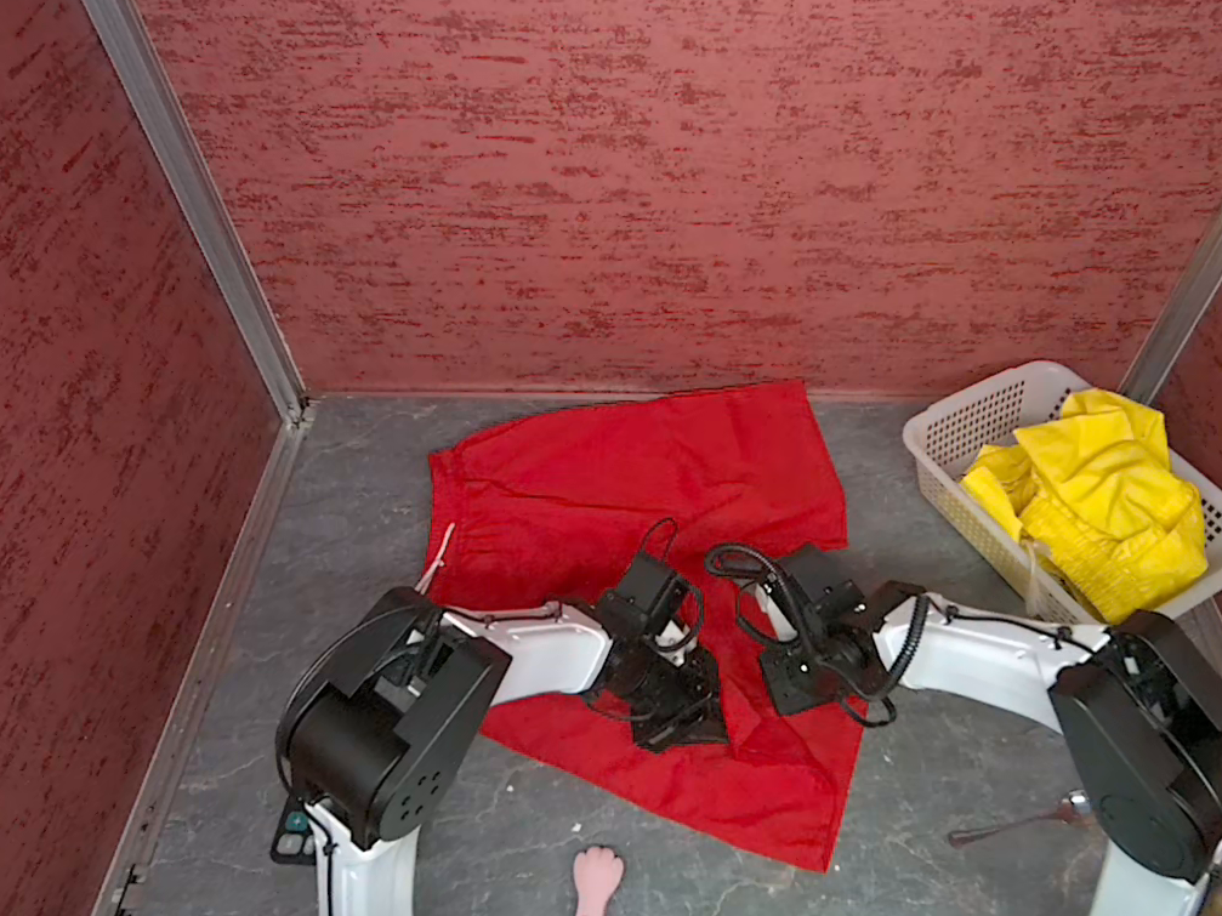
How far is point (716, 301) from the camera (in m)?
1.142
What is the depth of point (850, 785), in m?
0.890
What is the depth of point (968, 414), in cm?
112.0
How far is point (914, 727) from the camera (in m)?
0.934
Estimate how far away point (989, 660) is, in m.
0.592
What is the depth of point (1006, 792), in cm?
89.0
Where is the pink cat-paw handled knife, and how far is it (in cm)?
(597, 872), 81.3 cm
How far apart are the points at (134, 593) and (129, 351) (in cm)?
25.2
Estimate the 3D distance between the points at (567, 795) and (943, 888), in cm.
37.3
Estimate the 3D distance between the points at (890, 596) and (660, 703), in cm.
25.3
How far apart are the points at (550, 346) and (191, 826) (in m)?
0.694
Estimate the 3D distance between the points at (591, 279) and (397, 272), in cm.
24.5
